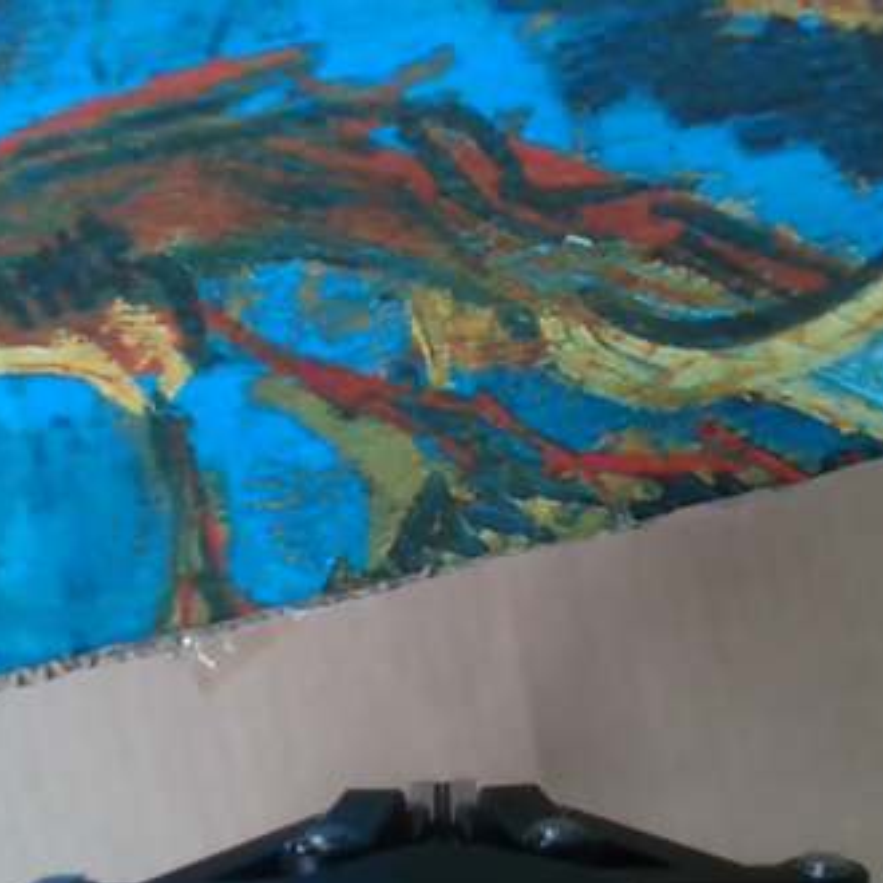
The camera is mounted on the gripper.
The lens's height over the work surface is 11.7 inches.
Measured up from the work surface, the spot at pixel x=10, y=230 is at 0.0 inches.
